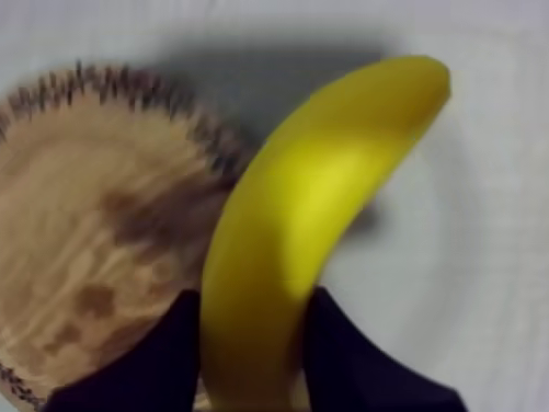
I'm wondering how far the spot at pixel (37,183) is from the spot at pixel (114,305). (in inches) Around 4.1 in.
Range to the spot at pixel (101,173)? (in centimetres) I'd say 27.3 cm.
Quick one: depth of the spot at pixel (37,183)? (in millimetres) 276 mm, roughly.
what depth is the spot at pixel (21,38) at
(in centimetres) It's about 26.4 cm away.
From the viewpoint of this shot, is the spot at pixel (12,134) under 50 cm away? Yes.
